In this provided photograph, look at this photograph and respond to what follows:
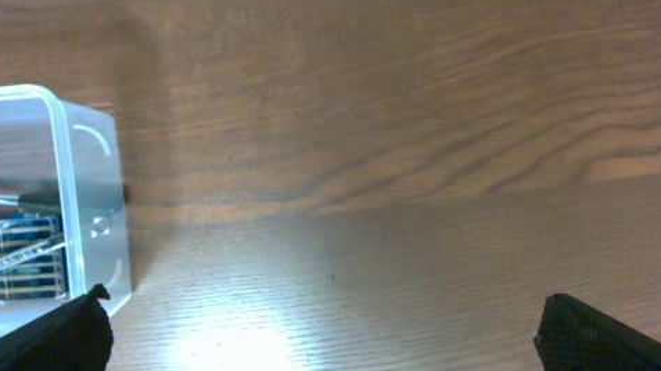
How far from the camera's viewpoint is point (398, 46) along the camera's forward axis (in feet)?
1.205

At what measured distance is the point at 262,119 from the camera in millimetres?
375

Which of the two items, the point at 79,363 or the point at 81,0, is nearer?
the point at 79,363

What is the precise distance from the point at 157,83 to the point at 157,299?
0.185m

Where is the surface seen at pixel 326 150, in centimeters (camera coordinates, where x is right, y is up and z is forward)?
(-0.4, 3.0, 37.5)

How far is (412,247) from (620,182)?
0.178 meters

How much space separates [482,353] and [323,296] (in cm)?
14.2

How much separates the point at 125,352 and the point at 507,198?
0.353m

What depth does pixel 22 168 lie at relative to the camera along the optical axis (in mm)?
381

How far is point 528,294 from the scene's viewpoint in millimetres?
380

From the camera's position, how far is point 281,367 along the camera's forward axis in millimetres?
390

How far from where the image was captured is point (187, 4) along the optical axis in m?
0.369

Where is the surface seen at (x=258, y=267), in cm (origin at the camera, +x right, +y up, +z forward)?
(-6.1, -7.0, 38.4)

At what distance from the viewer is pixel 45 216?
37.4cm

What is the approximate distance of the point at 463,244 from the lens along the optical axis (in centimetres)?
37.8

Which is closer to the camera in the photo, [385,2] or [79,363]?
[79,363]

